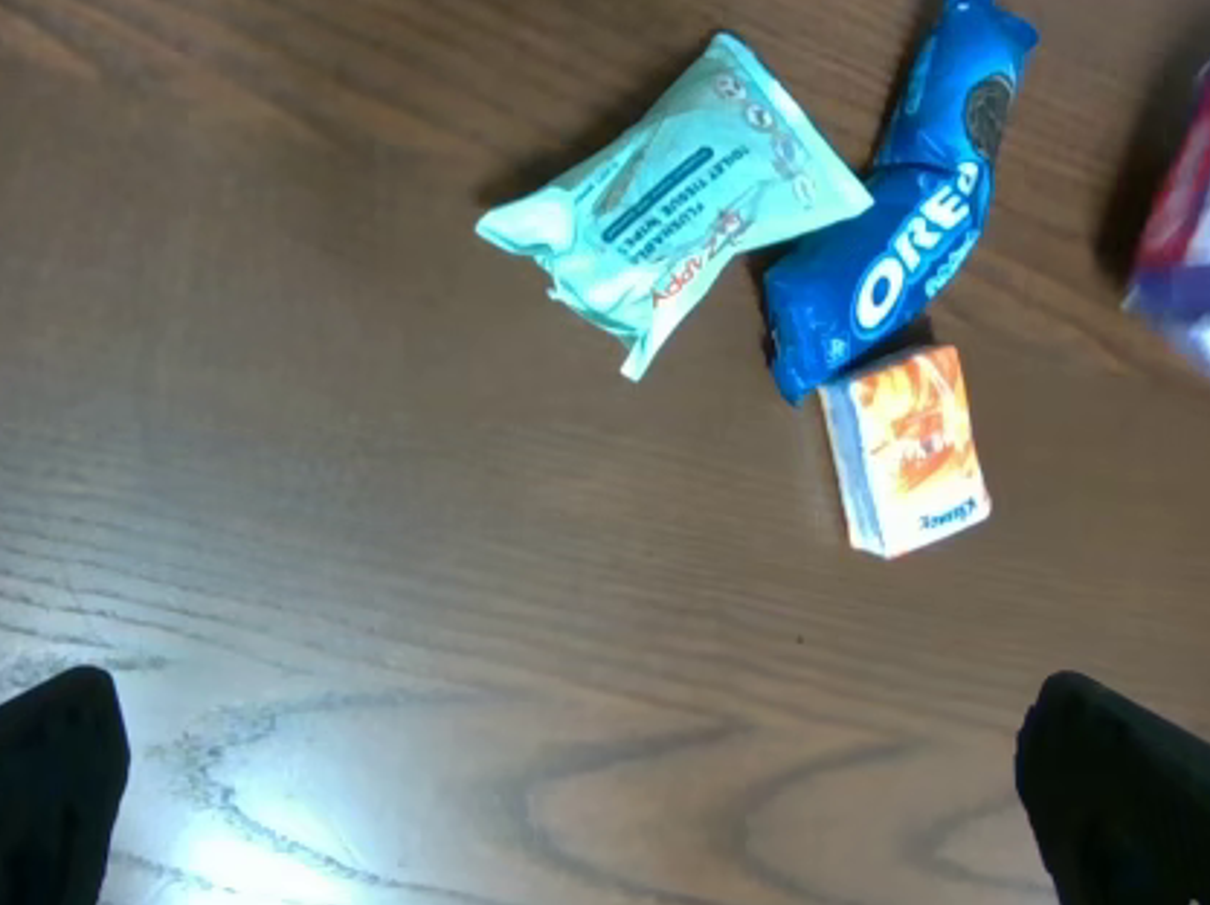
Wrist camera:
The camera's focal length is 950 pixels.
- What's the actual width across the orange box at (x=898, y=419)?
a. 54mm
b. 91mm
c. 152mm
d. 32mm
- a.
